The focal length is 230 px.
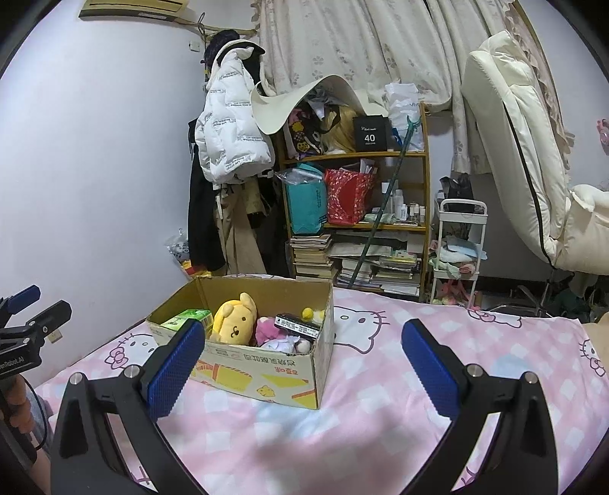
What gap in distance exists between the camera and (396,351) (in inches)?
12.84

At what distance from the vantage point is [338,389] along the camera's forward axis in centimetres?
27.7

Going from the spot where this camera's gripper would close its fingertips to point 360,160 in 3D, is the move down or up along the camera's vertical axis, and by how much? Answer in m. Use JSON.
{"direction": "up", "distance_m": 0.439}

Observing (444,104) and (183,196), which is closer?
(444,104)

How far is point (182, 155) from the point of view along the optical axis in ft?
3.795

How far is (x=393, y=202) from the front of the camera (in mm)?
1023

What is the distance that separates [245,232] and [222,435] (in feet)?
3.416

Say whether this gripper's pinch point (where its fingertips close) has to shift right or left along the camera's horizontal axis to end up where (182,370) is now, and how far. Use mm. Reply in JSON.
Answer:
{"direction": "left", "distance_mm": 50}

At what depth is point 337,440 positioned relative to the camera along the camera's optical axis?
203 millimetres

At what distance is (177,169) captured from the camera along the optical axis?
1148 millimetres

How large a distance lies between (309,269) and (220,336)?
35.75 inches

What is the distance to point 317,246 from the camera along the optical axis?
114.1 cm

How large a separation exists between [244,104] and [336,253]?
2.720ft

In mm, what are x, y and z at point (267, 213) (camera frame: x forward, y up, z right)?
(1259, 217, -194)

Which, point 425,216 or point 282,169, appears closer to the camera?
point 425,216

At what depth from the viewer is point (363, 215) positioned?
1.069 meters

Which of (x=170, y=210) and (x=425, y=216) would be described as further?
(x=170, y=210)

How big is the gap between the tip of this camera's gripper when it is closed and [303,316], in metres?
0.205

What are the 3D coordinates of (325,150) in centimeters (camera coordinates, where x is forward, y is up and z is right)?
(104.5, 48.8, 10.7)

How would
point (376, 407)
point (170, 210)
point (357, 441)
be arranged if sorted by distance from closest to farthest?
1. point (357, 441)
2. point (376, 407)
3. point (170, 210)

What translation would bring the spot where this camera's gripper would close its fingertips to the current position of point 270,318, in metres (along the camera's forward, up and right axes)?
(0.215, -0.063, -0.051)

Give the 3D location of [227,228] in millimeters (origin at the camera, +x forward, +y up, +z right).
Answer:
(1155, 126, -382)

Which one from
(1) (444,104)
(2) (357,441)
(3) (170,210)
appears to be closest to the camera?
(2) (357,441)

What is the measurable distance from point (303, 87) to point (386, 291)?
102.4 centimetres

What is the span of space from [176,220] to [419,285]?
133.3 cm

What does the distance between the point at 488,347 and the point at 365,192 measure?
84.6 centimetres

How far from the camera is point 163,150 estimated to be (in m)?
1.056
